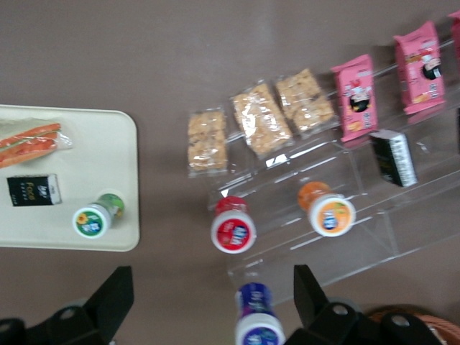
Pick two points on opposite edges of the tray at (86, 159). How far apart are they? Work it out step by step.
Physical size ~ 26.9 cm
Edge pixels: (70, 108), (70, 249)
Apparent size = 249 - 108 = 141 px
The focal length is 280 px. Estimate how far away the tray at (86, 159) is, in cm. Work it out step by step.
Depth = focal length * physical size / apparent size = 280 * 26.9 / 141 = 53.4 cm
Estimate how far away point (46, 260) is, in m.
0.546
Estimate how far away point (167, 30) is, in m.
0.456
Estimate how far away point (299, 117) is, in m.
0.442
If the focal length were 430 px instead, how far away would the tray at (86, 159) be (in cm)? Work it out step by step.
Depth = focal length * physical size / apparent size = 430 * 26.9 / 141 = 82.0 cm
